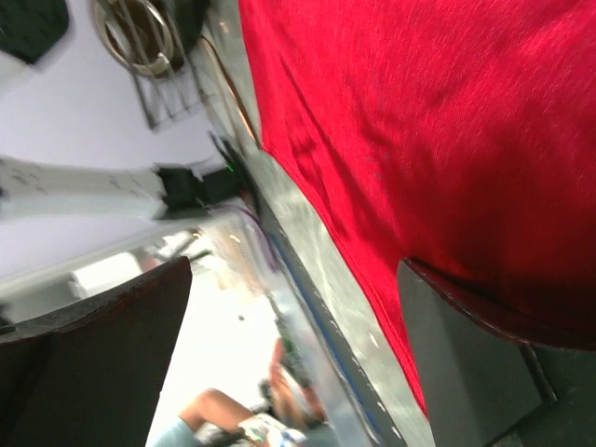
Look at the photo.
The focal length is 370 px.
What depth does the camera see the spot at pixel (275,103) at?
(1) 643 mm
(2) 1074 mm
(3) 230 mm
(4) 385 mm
(3)
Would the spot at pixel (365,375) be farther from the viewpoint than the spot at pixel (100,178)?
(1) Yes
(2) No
(2)
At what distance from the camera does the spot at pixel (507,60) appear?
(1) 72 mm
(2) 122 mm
(1)
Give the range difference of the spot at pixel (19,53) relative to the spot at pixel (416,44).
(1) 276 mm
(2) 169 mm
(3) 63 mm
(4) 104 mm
(2)
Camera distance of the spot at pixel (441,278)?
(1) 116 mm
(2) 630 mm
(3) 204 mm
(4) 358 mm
(1)
